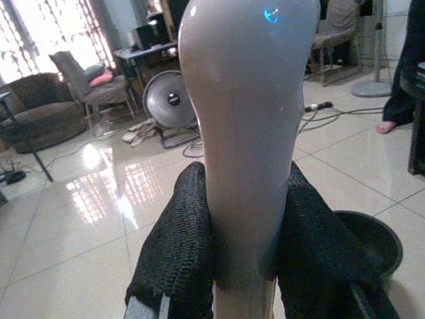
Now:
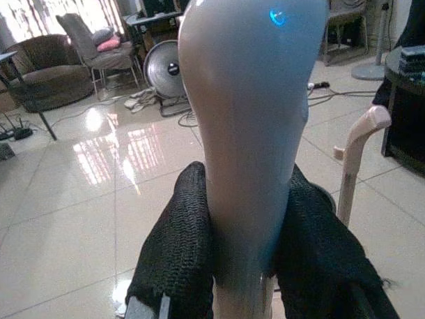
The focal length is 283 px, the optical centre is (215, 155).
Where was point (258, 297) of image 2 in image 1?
on the gripper
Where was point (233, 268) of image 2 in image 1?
on the gripper
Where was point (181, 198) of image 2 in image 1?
on the gripper
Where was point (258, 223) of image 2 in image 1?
on the gripper
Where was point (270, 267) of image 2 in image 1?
on the gripper
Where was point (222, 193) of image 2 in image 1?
on the gripper
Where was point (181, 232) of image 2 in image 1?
on the gripper
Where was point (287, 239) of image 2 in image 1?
on the gripper
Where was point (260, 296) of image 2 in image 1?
on the gripper
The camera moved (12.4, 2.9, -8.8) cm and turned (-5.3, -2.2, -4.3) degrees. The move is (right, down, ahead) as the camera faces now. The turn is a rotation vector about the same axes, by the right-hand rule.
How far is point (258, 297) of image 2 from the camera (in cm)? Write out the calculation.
In image 1: it moves with the camera, so can't triangulate
Depth ≈ 8.4 cm
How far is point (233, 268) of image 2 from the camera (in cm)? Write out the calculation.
In image 1: it moves with the camera, so can't triangulate
Depth ≈ 7.4 cm
